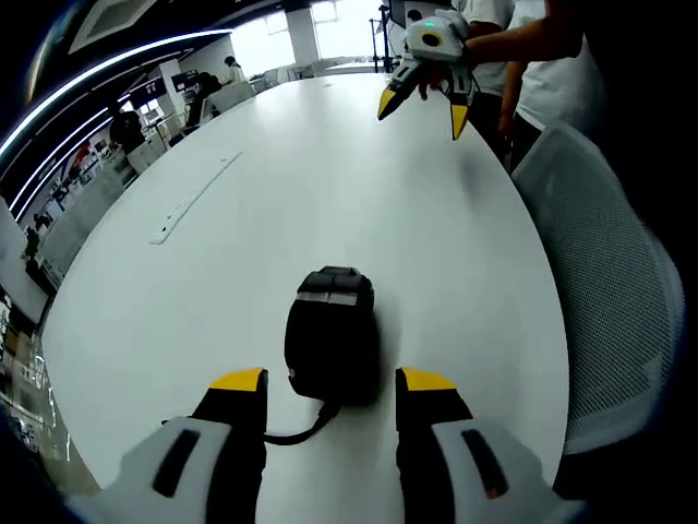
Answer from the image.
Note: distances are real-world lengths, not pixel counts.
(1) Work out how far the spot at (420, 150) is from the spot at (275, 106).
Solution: 0.746 metres
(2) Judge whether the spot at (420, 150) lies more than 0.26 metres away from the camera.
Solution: Yes
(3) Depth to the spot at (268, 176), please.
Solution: 0.370 metres
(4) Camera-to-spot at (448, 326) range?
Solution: 0.183 metres
